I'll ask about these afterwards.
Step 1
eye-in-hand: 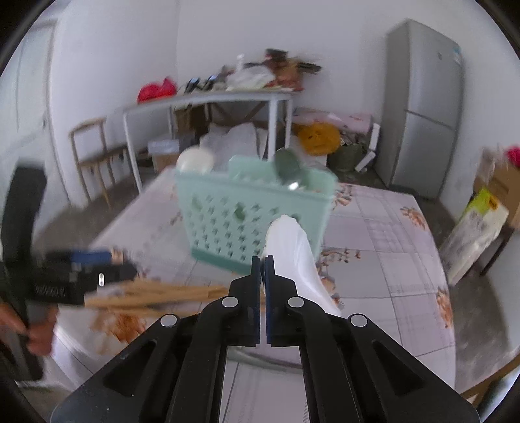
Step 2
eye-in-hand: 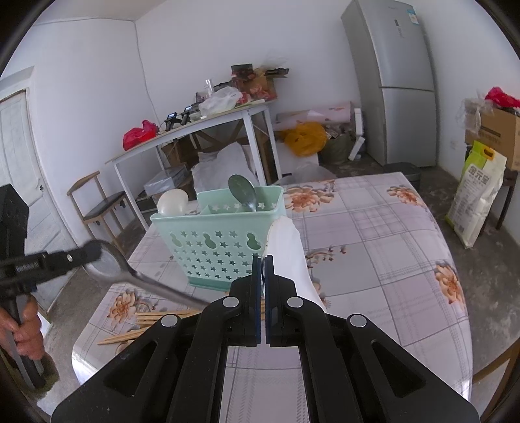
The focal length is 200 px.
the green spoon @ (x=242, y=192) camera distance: 242 mm
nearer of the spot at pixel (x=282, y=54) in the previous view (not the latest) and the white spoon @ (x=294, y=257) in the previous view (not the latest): The white spoon @ (x=294, y=257) in the previous view (not the latest)
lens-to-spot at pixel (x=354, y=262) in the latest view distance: 281 mm
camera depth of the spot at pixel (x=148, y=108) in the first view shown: 963 mm
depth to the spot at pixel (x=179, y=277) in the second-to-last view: 252 mm
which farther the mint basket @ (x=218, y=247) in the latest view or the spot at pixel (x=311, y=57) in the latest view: The spot at pixel (x=311, y=57) in the latest view
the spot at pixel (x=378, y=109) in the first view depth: 1593 mm
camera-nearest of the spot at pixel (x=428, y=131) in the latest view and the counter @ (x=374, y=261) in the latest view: The counter @ (x=374, y=261) in the latest view
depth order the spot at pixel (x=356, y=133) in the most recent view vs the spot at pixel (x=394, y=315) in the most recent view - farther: The spot at pixel (x=356, y=133) in the most recent view
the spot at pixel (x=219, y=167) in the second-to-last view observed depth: 1499 mm
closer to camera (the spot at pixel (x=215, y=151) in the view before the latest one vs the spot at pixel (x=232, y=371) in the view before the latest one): The spot at pixel (x=232, y=371) in the view before the latest one
